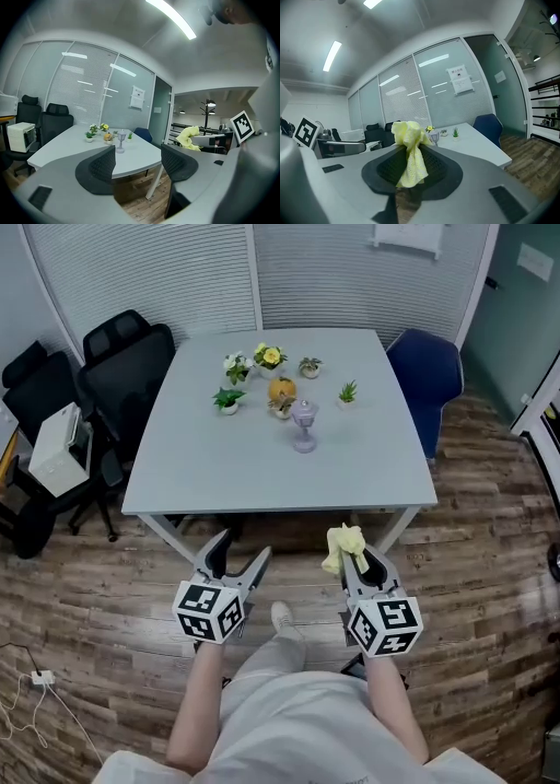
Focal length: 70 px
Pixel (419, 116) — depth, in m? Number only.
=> 1.43
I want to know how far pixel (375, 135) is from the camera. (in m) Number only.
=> 1.49
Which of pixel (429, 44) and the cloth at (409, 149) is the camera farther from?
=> pixel (429, 44)
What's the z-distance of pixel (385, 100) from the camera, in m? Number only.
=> 1.72
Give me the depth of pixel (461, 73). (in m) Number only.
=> 1.15
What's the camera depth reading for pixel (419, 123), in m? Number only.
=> 1.43
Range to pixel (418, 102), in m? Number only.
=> 1.43
